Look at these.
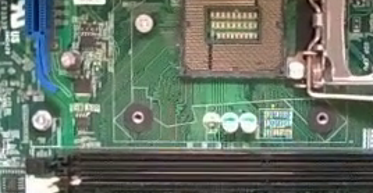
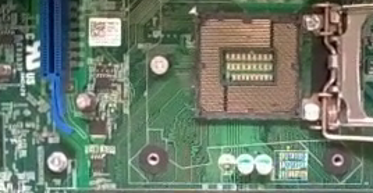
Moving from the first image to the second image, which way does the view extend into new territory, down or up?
Up.
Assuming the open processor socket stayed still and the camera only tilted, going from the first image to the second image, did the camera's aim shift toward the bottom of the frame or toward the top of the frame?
Toward the top of the frame.
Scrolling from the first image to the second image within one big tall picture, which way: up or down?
Up.
